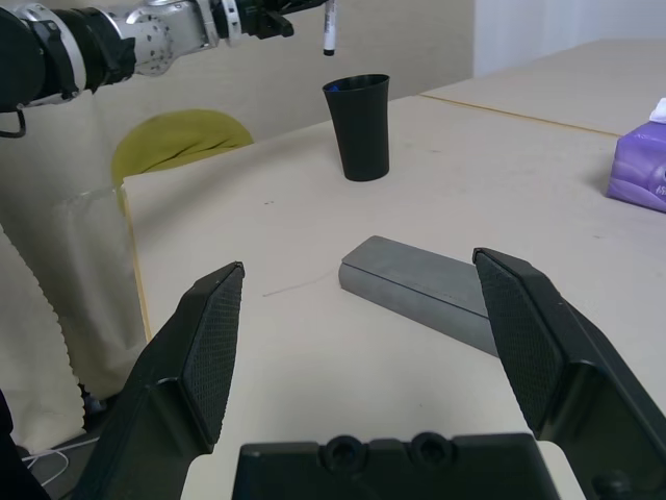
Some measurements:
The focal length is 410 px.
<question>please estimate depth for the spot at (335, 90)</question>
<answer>About 49.9 centimetres</answer>
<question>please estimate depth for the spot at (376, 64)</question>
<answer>About 124.7 centimetres</answer>
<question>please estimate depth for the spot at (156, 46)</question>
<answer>About 39.0 centimetres</answer>
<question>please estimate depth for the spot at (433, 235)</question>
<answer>About 40.2 centimetres</answer>
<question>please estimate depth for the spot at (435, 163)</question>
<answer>About 54.8 centimetres</answer>
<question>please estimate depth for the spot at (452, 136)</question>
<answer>About 61.6 centimetres</answer>
